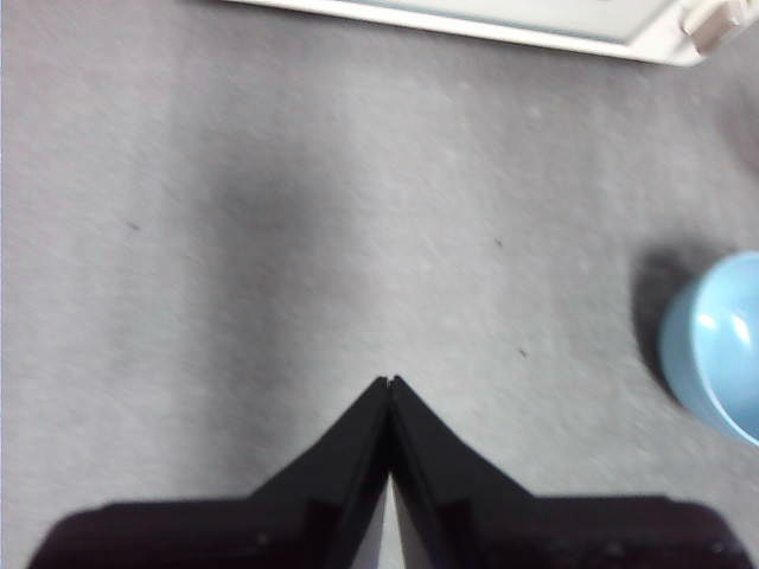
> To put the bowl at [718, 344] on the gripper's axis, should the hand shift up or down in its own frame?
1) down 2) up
1)
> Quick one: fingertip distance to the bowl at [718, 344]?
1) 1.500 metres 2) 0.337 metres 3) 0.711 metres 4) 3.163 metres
2)
